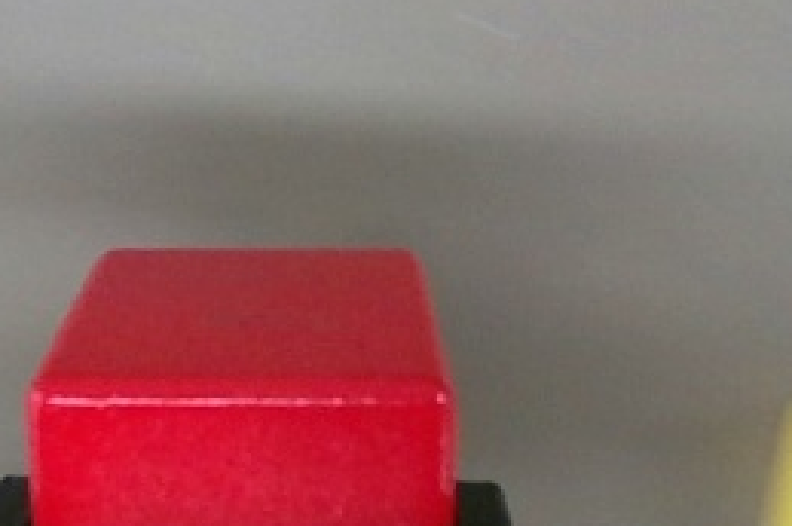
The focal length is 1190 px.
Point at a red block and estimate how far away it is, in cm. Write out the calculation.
Position in the image: (240, 411)
Opposite edges: (35, 500), (454, 500)
Apparent span = 454 − 35 = 419 px
True span ≈ 4.9 cm
Distance from the camera = focal length × true span ÷ apparent span = 1190 × 4.9 ÷ 419 = 13.9 cm
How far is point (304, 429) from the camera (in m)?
0.138
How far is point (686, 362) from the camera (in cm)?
36.7
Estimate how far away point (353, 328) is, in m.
0.155
